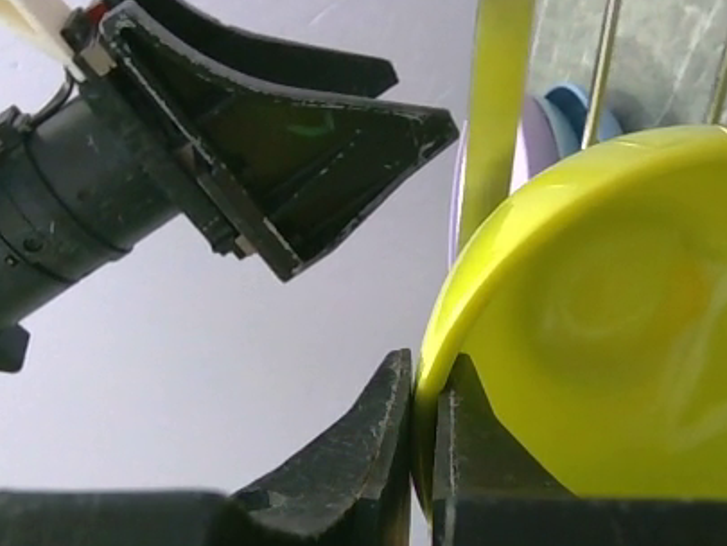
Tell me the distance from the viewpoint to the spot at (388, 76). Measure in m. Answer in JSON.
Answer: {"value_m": 0.343}
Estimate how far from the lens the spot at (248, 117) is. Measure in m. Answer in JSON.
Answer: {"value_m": 0.241}
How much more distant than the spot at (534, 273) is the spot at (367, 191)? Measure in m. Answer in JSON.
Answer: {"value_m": 0.102}
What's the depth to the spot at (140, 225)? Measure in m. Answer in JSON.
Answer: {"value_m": 0.280}
